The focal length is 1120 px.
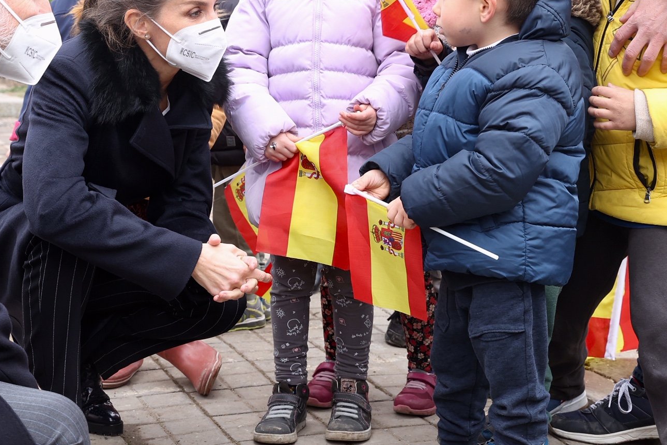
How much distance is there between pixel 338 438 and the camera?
12.2 ft

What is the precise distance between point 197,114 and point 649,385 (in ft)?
5.20

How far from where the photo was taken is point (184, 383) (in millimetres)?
4319

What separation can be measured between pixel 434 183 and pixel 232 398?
59.4 inches

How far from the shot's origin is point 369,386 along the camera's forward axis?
429 cm

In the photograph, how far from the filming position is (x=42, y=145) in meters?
3.16

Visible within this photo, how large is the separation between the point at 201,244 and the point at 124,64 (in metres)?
0.59

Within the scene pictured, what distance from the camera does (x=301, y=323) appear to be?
3906mm

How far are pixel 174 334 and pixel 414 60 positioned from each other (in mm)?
1219

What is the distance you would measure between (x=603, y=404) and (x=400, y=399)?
27.1 inches

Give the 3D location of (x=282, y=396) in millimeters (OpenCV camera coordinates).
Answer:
(-173, 590, 3812)

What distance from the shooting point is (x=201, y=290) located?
3515mm

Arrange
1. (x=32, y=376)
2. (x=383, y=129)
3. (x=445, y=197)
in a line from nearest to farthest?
(x=32, y=376)
(x=445, y=197)
(x=383, y=129)

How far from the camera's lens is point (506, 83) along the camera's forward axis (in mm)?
3011

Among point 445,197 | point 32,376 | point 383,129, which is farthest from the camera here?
point 383,129

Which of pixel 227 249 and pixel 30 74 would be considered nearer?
pixel 30 74

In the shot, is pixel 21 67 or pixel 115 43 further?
pixel 115 43

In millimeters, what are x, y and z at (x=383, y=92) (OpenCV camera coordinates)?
(166, -434, 3730)

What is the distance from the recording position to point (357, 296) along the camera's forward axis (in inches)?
143

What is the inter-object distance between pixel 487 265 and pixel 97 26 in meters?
1.37

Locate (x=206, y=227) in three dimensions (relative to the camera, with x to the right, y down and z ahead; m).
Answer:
(-0.42, 0.02, 3.64)

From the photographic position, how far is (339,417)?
376cm
